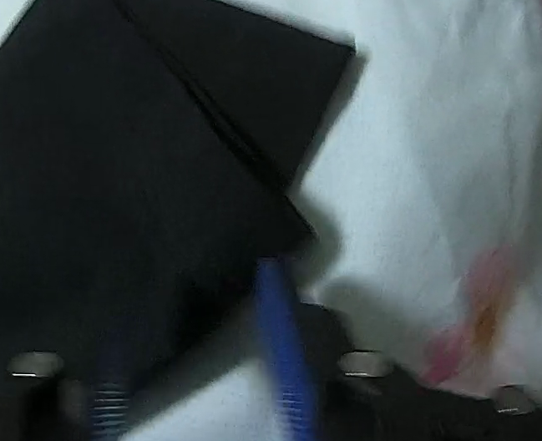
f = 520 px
In terms of distance from the camera, does the point at (247, 32) exceed the point at (15, 120)?
No.

Estimate the distance from the camera to the point at (324, 382). Measure in m.
0.08 metres.

Give the 3D distance separating the point at (103, 309) and the point at (247, 32). Measure in m.
0.10 metres.

Give the depth of the point at (180, 144) relative to the camera. Measure in m.
0.16 metres.

